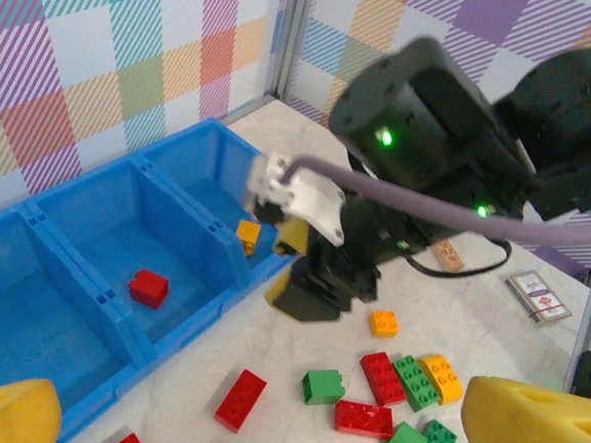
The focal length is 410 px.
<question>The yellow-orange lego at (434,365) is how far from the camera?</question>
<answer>20.8 in</answer>
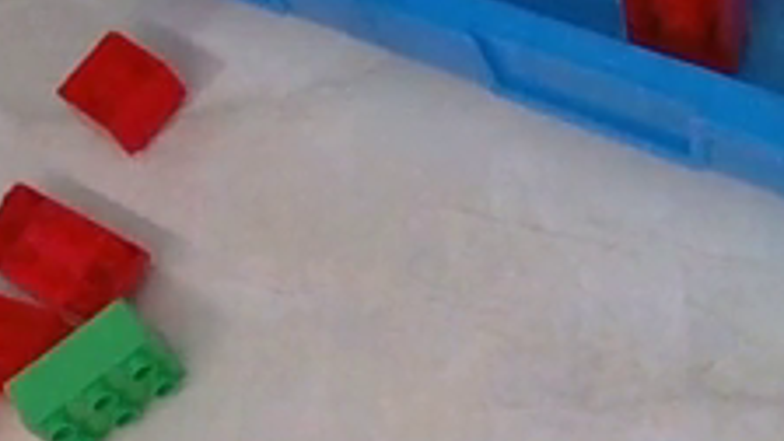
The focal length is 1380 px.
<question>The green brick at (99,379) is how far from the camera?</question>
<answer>17.0 in</answer>
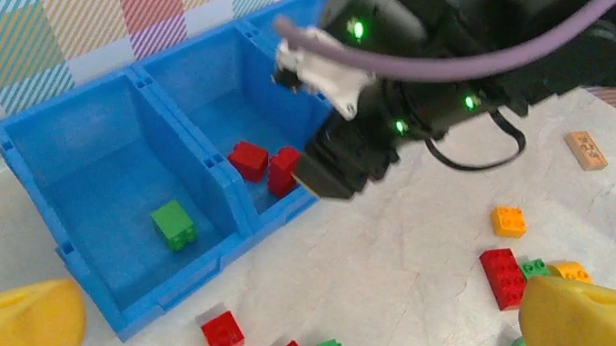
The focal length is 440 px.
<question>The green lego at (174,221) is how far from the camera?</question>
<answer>18.6 in</answer>
